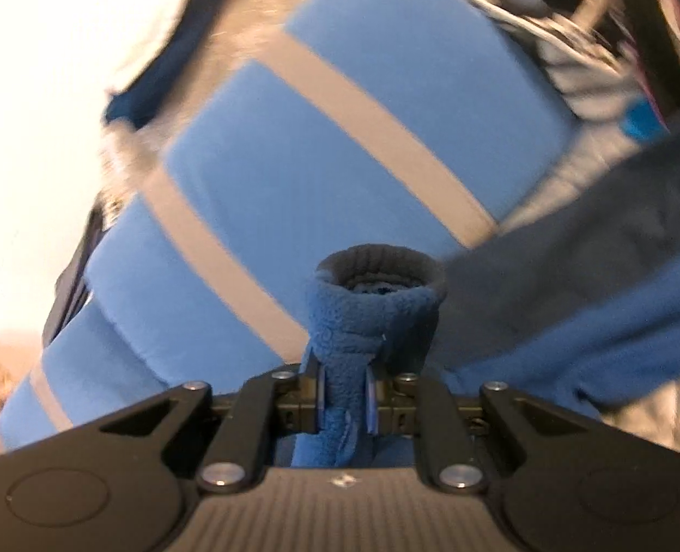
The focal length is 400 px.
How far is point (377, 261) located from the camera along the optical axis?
5.71 inches

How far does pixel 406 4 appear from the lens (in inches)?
14.52

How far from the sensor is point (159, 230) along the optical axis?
1.485 ft

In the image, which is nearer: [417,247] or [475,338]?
[475,338]

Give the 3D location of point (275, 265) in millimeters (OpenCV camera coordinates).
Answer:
(-69, -11, 434)

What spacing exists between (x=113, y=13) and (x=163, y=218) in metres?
0.546

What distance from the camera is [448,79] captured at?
1.244 ft

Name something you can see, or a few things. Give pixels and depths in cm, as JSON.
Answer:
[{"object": "rolled dark navy cuff", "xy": [380, 268], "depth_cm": 14.6}]

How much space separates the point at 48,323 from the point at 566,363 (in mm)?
827

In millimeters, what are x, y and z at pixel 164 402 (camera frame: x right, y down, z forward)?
(-40, 29, 83)

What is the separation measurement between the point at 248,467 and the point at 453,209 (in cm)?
38.6

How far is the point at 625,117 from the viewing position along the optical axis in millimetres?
330

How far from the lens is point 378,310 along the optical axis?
11.6 centimetres

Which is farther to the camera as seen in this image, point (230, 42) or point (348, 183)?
point (230, 42)

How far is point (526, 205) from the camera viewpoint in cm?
41.6

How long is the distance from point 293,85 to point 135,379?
44.1cm

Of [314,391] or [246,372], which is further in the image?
[246,372]

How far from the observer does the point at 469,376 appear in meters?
0.308
